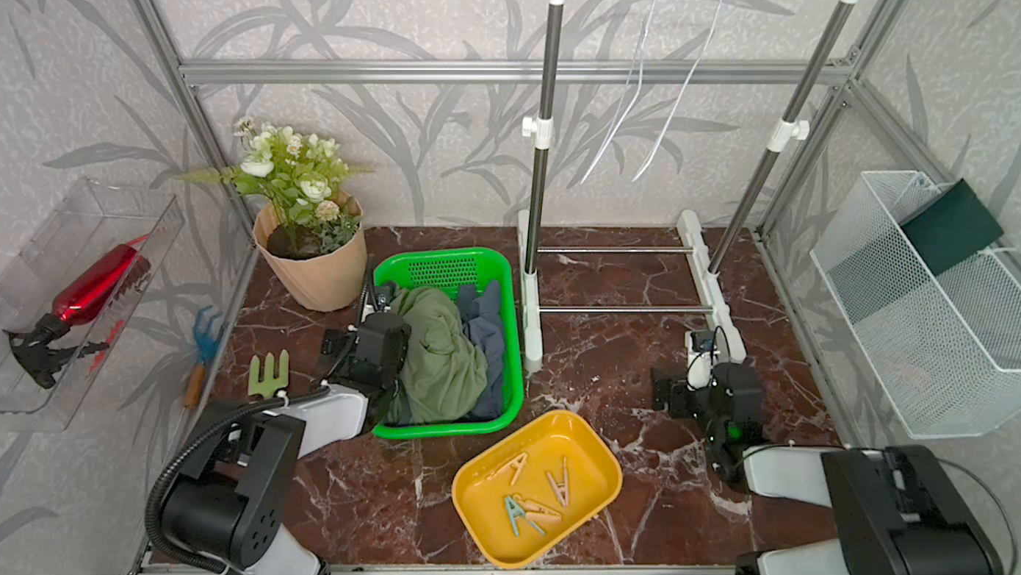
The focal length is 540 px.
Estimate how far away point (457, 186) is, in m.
1.187
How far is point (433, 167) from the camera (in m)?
1.155
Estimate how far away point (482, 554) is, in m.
0.748
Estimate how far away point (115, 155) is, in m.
0.833
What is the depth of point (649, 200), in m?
1.228
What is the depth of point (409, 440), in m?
0.914
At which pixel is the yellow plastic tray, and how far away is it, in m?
(538, 479), 0.864 m
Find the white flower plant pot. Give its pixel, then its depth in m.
(307, 212), 0.968 m
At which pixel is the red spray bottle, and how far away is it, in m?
(105, 280), 0.686 m
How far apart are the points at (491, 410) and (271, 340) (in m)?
0.454
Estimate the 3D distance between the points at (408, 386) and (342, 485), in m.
0.191
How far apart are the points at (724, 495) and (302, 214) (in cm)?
85.1
